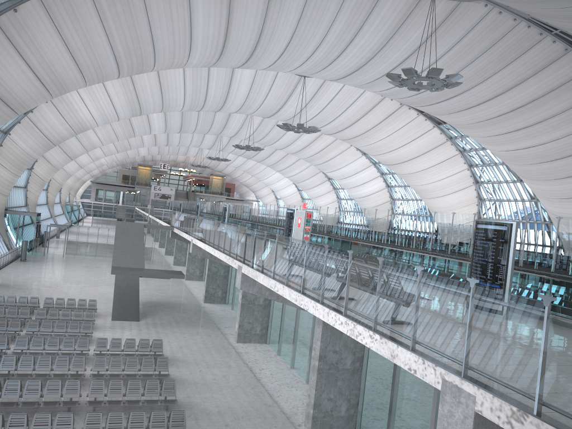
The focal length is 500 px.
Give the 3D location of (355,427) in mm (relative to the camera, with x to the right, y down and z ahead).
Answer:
(2217, 6776, 15793)

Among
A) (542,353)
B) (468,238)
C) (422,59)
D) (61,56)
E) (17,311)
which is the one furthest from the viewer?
(422,59)

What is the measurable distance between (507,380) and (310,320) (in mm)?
15926

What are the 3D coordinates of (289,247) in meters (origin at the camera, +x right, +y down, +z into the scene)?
(0.07, 0.72, 10.78)

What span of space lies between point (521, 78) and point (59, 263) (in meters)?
40.3

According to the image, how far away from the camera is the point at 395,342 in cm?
648

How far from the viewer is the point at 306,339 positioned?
20.5 m

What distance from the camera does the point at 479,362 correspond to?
16.5 feet

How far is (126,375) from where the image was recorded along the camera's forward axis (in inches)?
674

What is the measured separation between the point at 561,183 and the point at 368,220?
1079 inches

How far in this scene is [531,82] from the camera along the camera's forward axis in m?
32.9

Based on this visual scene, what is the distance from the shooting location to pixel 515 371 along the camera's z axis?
4.57 m

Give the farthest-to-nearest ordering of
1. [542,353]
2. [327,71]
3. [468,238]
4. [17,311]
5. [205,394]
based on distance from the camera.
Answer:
[327,71], [17,311], [205,394], [468,238], [542,353]

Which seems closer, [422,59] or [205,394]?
[205,394]

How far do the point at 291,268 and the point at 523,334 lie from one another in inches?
247

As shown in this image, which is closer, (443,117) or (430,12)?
(430,12)

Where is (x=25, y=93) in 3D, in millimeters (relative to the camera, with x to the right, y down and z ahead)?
(-14083, -6550, 26829)

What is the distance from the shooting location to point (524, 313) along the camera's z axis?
4544 mm

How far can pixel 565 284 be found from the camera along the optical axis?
9596mm

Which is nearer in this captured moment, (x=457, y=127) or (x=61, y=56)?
(x=61, y=56)

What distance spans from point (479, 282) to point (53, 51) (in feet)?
85.0

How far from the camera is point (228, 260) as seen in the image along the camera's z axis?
53.2 ft

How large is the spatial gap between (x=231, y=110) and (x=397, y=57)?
2331cm
